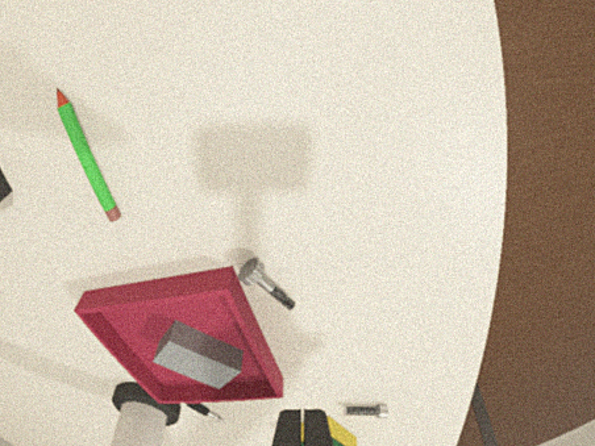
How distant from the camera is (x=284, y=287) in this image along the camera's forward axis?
0.833 feet

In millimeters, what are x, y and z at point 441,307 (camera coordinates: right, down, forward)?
(125, 71, 271)

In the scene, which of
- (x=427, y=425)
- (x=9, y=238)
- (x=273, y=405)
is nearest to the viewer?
(x=9, y=238)

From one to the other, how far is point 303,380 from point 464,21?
34.0 centimetres

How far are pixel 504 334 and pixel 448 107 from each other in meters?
1.726

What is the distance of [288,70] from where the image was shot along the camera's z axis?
169mm

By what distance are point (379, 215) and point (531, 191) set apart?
1.108m

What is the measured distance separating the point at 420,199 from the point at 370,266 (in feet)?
0.205

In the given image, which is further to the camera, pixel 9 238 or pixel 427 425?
pixel 427 425

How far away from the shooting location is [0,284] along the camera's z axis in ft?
0.833

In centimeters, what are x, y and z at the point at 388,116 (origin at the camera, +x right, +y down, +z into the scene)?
(5.2, -6.1, 18.3)

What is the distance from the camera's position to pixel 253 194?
210 mm

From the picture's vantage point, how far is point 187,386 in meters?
0.331

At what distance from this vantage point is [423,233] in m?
0.228

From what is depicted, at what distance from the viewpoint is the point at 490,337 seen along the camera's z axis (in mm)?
1463

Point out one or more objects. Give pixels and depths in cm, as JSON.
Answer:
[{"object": "block", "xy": [198, 355], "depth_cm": 26.1}, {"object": "bolt", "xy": [256, 275], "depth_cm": 22.4}, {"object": "plug", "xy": [204, 411], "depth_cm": 35.7}, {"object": "tray", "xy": [204, 316], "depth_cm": 26.8}, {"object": "pen", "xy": [86, 157], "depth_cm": 18.1}]

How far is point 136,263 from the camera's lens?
239 millimetres
